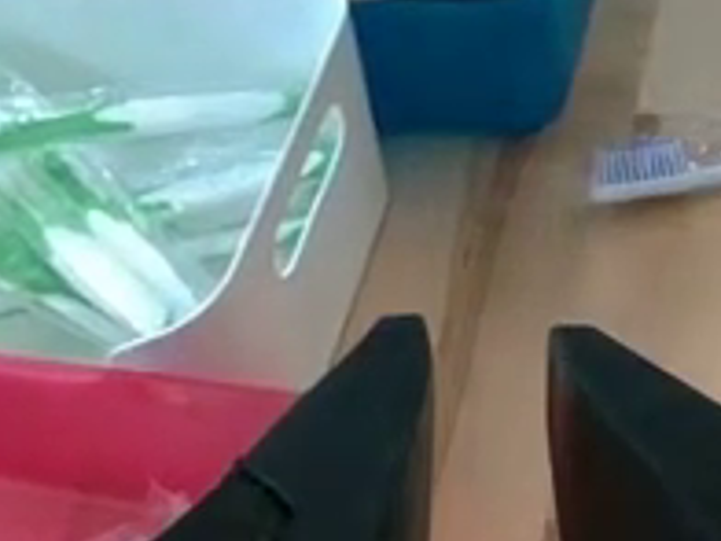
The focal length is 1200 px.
The 3D distance between point column 663, row 233 and point column 200, row 406 comes to 154 mm.
Measured from the camera, point column 623, row 244 is 368 mm away.
The actual distance between point column 5, row 270 and point column 270, row 46 is close to 108 mm.
The distance between the lens and point column 663, row 233 is 366 mm.
Comparing point column 270, row 46 and point column 200, row 406, the smaller distance from the camera belongs to point column 200, row 406.
Point column 5, row 270 appears at a camera distance of 361 mm.
